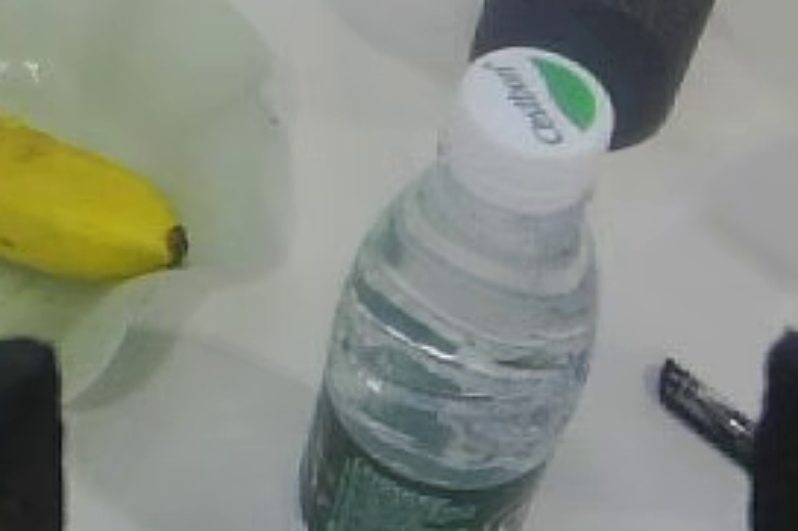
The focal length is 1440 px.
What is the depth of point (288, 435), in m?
0.420
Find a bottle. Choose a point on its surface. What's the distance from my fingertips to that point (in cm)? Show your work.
Where the fingertips would meet: pixel (412, 439), depth ≈ 12.0 cm
Bottle: pixel (456, 371), depth ≈ 30.3 cm
Forward = object depth - fingertip depth = 30.3 - 12.0 = 18.3 cm
Right of the fingertips ≈ 1.3 cm
Down from the fingertips ≈ 3.4 cm
Straight-line distance = sqrt(forward^2 + right^2 + down^2) = sqrt(18.3^2 + 1.3^2 + 3.4^2) = 18.7 cm
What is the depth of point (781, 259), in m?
0.501
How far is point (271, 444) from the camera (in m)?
0.417
